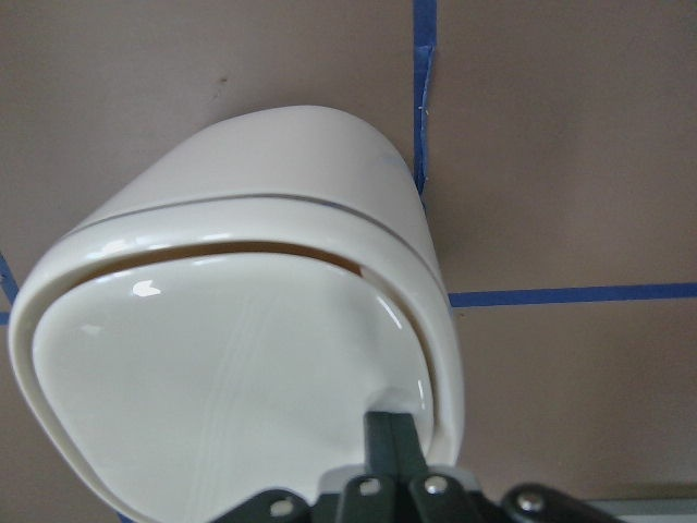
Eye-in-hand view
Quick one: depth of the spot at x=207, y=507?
About 168 mm.
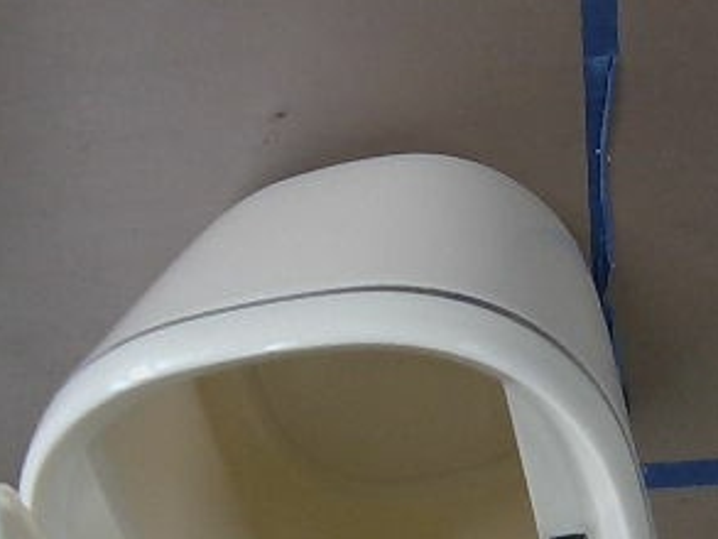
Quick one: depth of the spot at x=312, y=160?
About 339 mm.
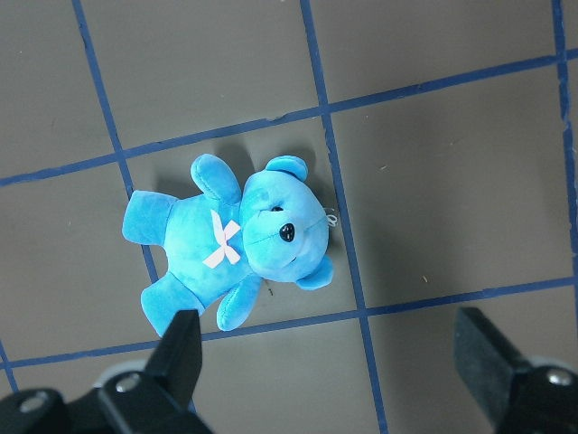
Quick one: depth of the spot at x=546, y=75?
About 418 mm.
